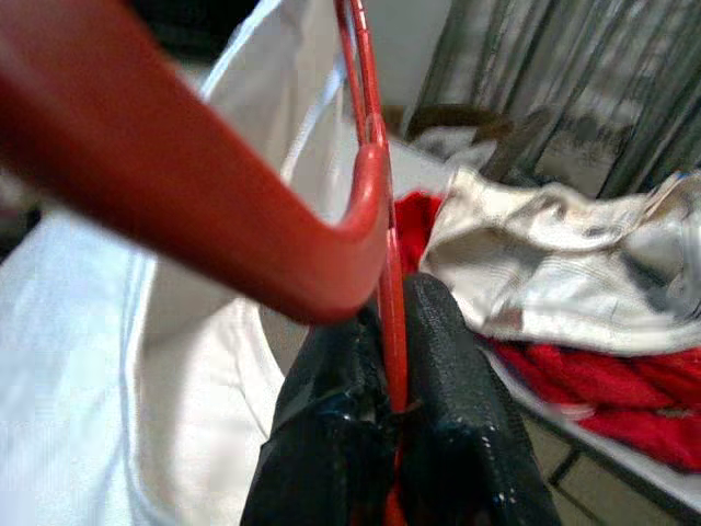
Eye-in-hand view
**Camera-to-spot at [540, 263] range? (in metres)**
0.444

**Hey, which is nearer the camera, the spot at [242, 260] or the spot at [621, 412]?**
spot at [242, 260]

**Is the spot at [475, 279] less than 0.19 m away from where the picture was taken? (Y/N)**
N

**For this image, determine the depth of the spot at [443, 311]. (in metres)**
0.074

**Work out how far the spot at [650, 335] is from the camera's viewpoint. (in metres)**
0.390

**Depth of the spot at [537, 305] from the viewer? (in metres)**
0.403

